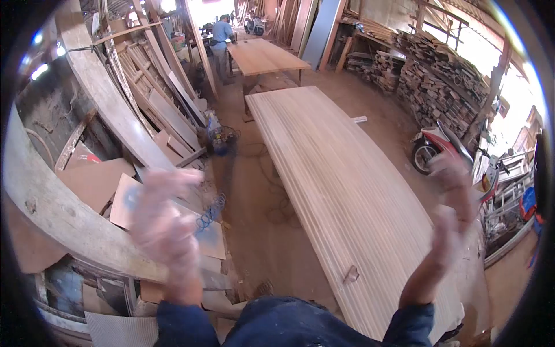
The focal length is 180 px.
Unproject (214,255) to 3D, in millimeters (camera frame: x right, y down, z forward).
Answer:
(-514, 657, 1274)

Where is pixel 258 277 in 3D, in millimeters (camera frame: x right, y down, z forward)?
(-158, 836, 1261)

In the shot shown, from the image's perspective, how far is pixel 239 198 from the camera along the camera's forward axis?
166.1 cm

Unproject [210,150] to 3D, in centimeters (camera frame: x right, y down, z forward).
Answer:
(-82.6, -29.6, 205.8)

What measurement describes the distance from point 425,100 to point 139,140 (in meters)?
3.405

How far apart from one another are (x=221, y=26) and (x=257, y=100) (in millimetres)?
2487

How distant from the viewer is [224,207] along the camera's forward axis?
153.7 centimetres

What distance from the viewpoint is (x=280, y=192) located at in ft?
5.714

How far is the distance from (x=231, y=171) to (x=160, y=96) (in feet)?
3.933

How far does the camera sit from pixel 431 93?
1.678 m

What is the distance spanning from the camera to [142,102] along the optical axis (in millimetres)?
1151

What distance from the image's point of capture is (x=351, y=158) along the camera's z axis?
3.343 feet

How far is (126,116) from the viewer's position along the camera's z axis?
2.431ft

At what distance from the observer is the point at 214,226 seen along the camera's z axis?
4.692 ft

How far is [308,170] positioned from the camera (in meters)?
0.977

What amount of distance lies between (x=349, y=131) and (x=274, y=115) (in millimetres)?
558
